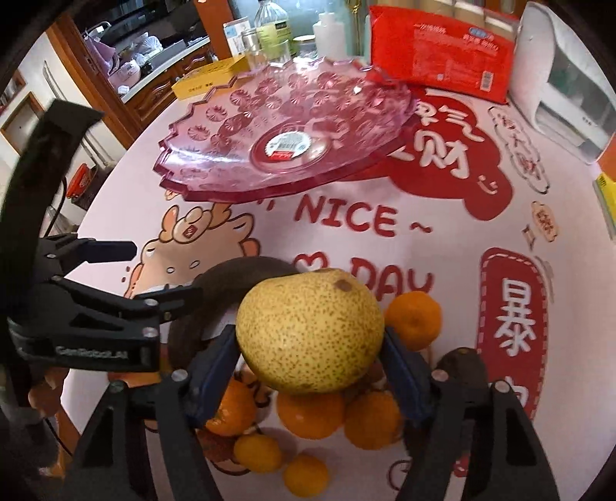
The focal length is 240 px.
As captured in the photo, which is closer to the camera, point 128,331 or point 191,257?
point 128,331

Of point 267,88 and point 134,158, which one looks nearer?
point 267,88

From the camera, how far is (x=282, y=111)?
276 mm

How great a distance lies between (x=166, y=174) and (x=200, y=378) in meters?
0.18

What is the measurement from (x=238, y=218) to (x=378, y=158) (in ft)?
0.47

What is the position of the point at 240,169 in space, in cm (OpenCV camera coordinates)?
(-7.6, -10.6, 23.9)

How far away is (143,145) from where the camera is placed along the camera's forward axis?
13.85 inches

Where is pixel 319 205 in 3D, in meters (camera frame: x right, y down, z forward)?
(0.010, -0.056, 0.214)

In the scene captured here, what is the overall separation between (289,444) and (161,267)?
0.694 ft

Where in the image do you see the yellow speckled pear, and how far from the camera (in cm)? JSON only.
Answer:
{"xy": [312, 328], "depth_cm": 8.4}

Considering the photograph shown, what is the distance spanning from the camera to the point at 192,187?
161mm

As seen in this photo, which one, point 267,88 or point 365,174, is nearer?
point 365,174

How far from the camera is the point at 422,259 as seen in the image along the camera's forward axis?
180 millimetres

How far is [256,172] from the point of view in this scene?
0.24 m

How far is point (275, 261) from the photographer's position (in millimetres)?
178

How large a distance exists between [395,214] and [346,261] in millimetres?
64

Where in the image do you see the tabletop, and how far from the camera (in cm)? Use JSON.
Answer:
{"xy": [442, 239], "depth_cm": 18.4}

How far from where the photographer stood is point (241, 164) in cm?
24.8

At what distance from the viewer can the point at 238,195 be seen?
0.14 meters
